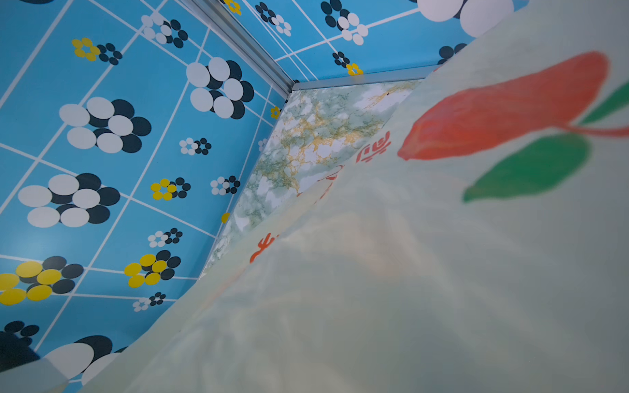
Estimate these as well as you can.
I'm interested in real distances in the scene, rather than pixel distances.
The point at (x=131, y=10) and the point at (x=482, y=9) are 22.1 inches apart.
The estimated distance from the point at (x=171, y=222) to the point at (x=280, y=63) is 17.4 inches.
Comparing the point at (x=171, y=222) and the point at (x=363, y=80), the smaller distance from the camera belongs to the point at (x=363, y=80).
